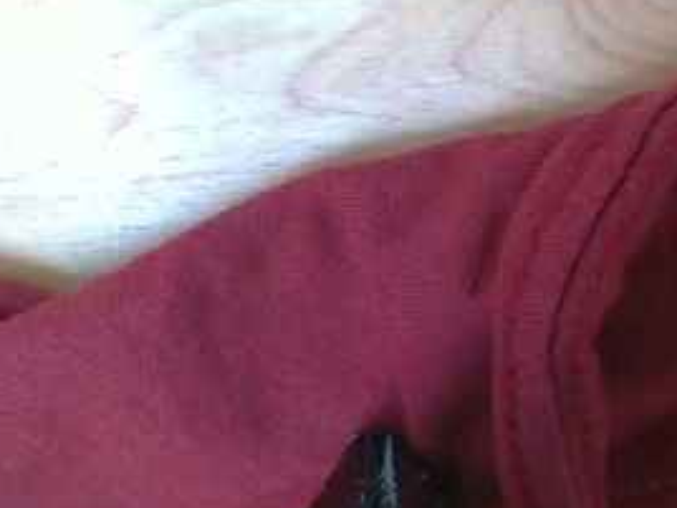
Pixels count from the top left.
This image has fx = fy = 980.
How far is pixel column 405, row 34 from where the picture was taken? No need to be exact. 5 inches
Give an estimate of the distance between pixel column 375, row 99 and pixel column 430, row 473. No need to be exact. 2 inches
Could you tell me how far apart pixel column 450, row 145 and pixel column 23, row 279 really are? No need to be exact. 3 inches
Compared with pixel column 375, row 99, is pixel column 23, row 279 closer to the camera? nope
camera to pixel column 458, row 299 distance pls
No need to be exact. 5 inches
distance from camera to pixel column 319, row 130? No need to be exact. 5 inches
